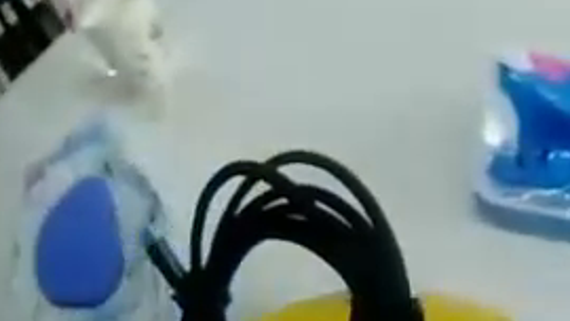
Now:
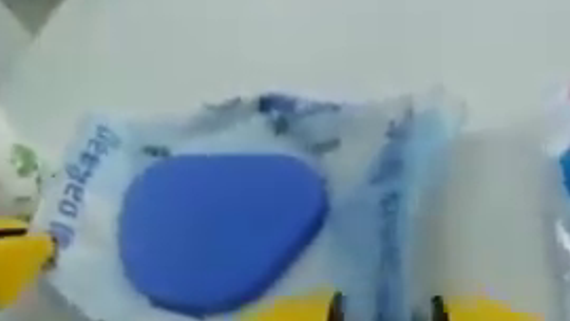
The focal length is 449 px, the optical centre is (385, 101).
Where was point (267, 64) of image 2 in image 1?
[355, 16]
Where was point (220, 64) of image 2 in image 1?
[321, 10]
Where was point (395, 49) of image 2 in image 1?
[442, 24]
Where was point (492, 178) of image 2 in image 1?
[476, 101]
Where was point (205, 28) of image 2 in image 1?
out of view
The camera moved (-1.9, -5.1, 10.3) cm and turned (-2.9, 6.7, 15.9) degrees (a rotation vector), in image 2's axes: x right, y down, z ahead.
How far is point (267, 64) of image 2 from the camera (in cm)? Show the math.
Same point in image 1: (355, 16)
Lens distortion: small
Corrected for the turn = (355, 16) rotated by (2.9, -6.7, -15.9) degrees = (276, 10)
Disparity in y = 10 - 64 = -54 px
Pixels from centre = 10 - 101 = -91 px
Depth = (focal length * move down - pixels from centre * move ahead) / disparity = (449 * (-5.1) - (-91) * 10.3) / (-54) = (-2289.9 - (-937.3)) / (-54) = -1352.6 / (-54) = 25.0 cm
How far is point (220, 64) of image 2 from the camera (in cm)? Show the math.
Same point in image 1: (321, 10)
Lens distortion: too large to triangulate
Depth by eye: about 26.1 cm
